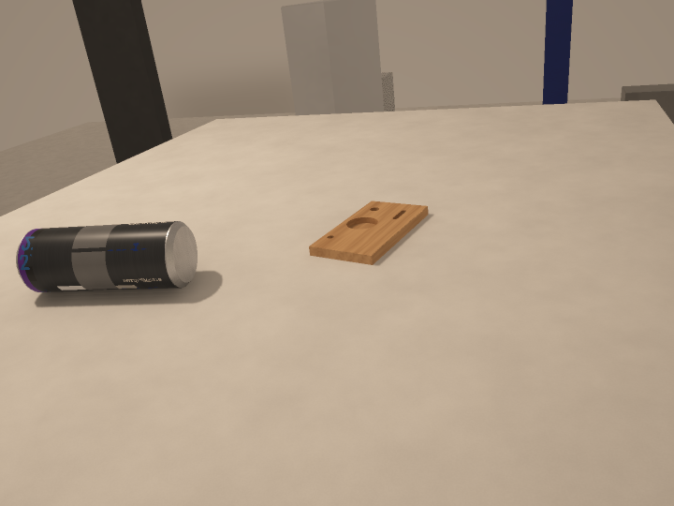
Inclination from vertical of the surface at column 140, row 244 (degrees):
45
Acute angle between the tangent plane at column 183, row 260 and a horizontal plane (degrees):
90
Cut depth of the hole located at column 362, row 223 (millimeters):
6
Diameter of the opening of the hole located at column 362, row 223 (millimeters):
29
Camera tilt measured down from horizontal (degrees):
24
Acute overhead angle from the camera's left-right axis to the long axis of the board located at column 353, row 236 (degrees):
59
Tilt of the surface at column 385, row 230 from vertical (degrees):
90
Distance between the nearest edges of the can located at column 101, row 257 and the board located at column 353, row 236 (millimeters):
93
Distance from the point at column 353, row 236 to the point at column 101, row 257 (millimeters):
204
